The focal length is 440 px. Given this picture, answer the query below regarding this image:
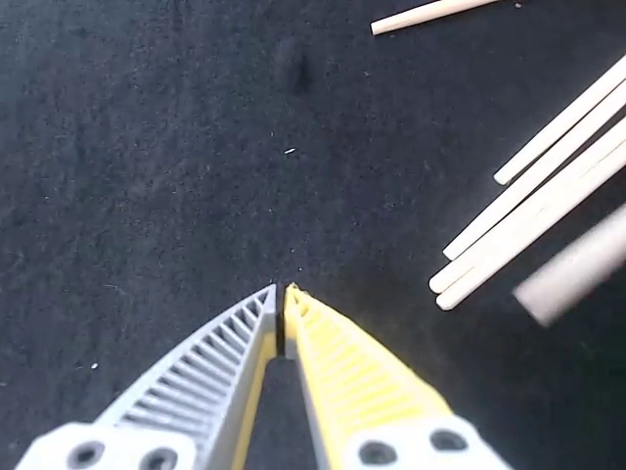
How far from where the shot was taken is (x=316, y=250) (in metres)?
0.161

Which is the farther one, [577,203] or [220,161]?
[220,161]

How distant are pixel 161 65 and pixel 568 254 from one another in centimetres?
18.2

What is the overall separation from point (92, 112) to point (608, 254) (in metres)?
0.213

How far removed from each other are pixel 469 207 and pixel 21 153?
20.0 centimetres

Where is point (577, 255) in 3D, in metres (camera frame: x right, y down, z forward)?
(0.086, 0.008, 0.140)

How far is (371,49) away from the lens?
18.0 centimetres

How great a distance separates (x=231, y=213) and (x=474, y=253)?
9.0 centimetres

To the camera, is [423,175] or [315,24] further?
[315,24]

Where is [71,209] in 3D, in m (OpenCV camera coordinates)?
(-0.100, -0.009, 0.194)

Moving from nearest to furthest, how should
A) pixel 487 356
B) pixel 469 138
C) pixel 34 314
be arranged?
pixel 487 356 → pixel 469 138 → pixel 34 314

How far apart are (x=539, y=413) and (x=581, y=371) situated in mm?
18

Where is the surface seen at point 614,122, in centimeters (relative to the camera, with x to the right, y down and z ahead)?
(10.4, -3.5, 14.8)

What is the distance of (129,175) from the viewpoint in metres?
0.191

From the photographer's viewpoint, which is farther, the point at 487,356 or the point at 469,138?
the point at 469,138

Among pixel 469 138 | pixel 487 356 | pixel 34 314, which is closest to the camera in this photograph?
pixel 487 356

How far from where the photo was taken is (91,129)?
8.03 inches

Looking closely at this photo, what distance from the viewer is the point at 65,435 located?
7.3 cm

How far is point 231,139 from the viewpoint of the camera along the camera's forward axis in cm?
18.4

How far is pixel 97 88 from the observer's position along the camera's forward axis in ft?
0.690

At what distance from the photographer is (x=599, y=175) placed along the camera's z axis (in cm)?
13.6

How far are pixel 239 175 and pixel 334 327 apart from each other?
0.087m

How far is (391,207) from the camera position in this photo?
15.9 centimetres
